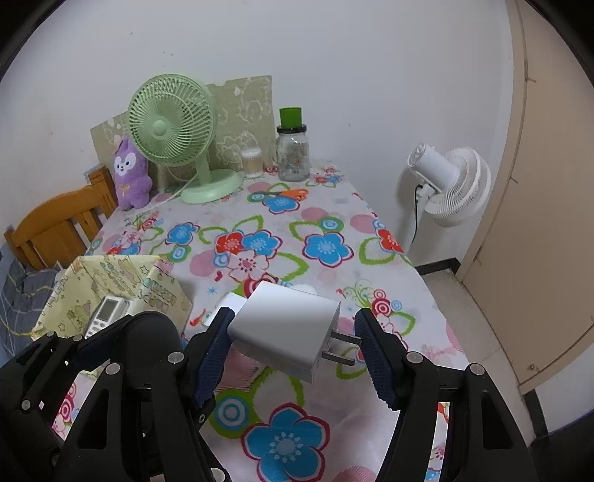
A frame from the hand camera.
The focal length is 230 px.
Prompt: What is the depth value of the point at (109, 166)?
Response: Roughly 52.2 cm.

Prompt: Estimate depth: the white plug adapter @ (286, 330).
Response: Its depth is about 9.8 cm.

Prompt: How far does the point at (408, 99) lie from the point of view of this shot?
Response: The point at (408, 99) sits about 55.1 cm away.

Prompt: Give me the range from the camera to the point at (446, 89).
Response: 51.5 cm from the camera.

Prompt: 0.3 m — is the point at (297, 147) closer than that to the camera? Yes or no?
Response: no

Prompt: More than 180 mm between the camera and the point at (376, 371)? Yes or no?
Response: no

